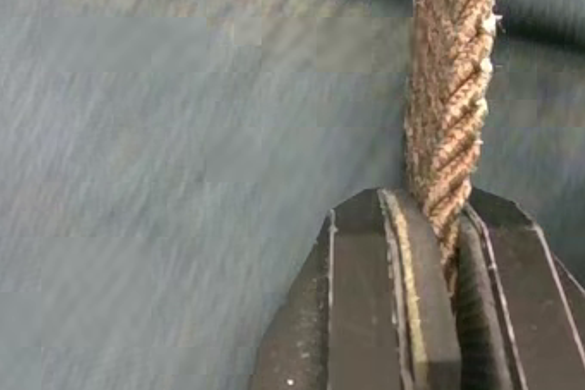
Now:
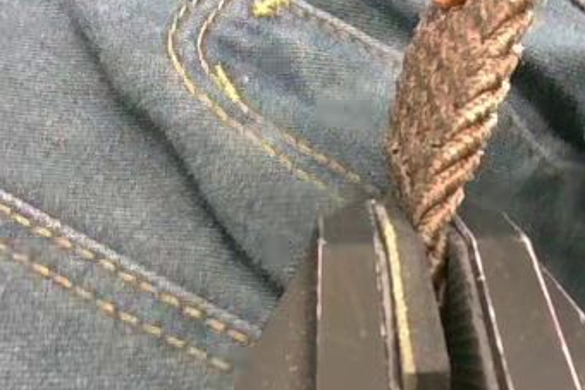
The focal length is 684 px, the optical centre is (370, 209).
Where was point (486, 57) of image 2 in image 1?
moved
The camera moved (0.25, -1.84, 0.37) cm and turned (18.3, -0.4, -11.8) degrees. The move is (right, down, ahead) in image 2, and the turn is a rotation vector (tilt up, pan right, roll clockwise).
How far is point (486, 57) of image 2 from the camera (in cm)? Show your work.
Same point in image 1: it moved, so can't triangulate
Depth ≈ 8.1 cm
